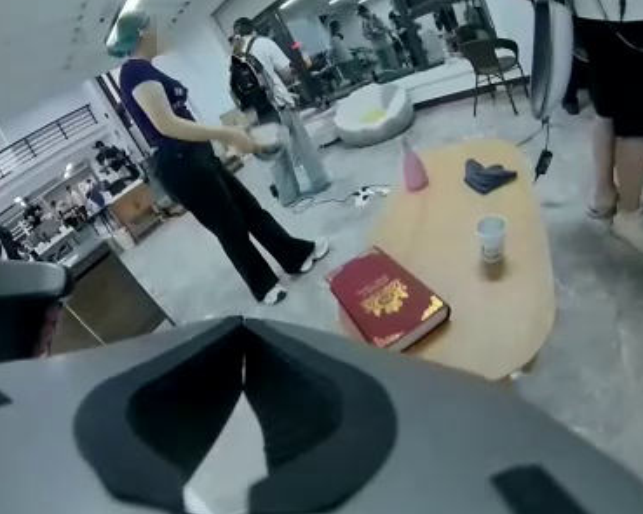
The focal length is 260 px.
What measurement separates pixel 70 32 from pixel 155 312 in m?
3.26

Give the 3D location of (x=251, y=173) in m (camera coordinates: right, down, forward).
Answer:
(-1.017, -1.238, 3.707)

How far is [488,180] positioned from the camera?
2.586 ft

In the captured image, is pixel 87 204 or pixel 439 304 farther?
pixel 87 204

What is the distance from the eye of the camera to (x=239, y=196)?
4.076ft

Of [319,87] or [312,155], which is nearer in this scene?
[312,155]

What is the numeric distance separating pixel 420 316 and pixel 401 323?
1.56 inches

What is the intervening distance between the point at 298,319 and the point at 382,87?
273.4cm

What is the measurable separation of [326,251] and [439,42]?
2848 mm

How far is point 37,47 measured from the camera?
115.9 cm

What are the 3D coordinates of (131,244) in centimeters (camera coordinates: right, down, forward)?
(-277.2, -7.1, 328.2)

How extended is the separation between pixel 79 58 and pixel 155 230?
2848mm

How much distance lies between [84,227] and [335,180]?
394.3 cm

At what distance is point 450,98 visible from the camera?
260.1 centimetres

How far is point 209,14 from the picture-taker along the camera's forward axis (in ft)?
8.66

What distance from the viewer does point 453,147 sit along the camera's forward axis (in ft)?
3.44

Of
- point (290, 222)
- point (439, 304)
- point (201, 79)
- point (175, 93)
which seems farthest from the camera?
point (201, 79)

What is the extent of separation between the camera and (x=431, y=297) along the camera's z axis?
0.57 meters

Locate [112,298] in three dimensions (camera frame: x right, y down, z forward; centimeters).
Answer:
(-112.1, 29.0, 119.0)

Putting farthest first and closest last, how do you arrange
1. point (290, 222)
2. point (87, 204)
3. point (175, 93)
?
1. point (87, 204)
2. point (290, 222)
3. point (175, 93)

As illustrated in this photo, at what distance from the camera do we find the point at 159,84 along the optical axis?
0.73 meters

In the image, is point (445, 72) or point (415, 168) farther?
point (445, 72)

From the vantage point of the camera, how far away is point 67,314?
0.99 m
